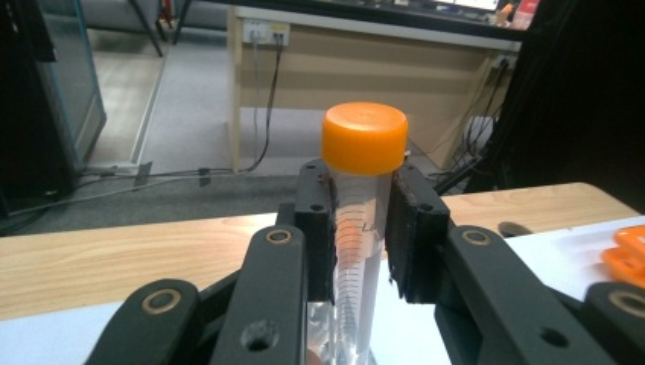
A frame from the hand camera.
measured depth of the point at (73, 67) ... 4 ft
closer one (the point at (227, 151), the orange screw cap at (362, 139)) ... The orange screw cap at (362, 139)
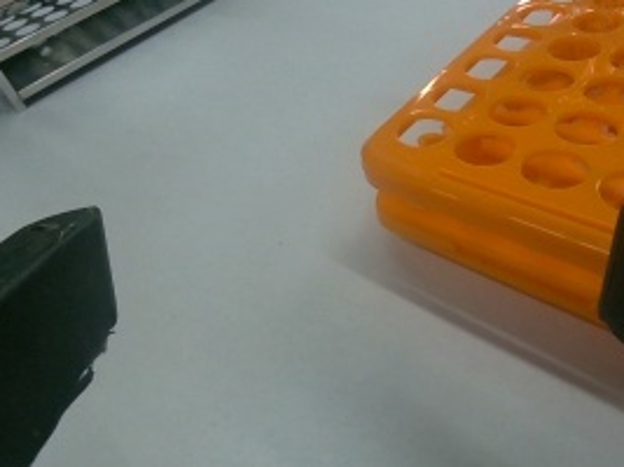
measured depth of the point at (115, 176) ... 1 ft
closer one (the orange rack at (620, 99), the metal rack at (82, 19)) ... The orange rack
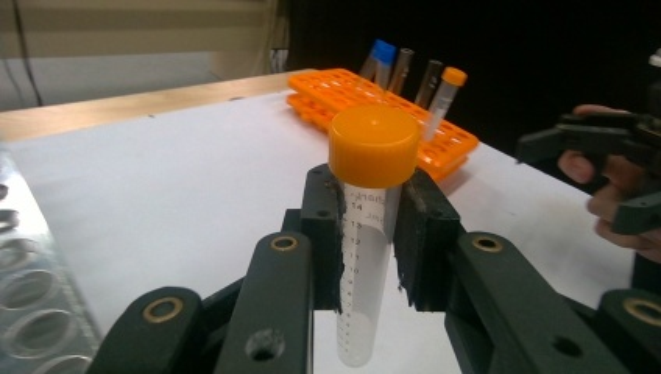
closer one (the point at (307, 208), the point at (250, 284)) ... The point at (250, 284)
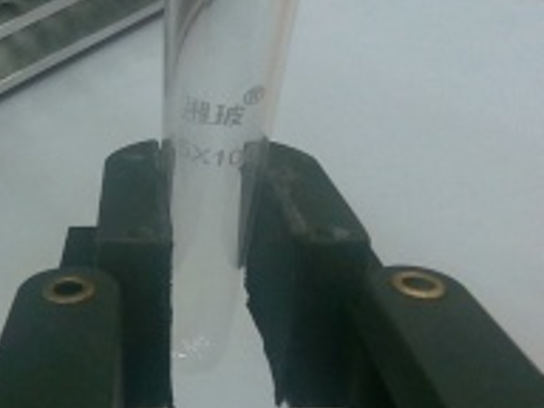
closer one (the point at (154, 256), the point at (483, 211)) ... The point at (154, 256)
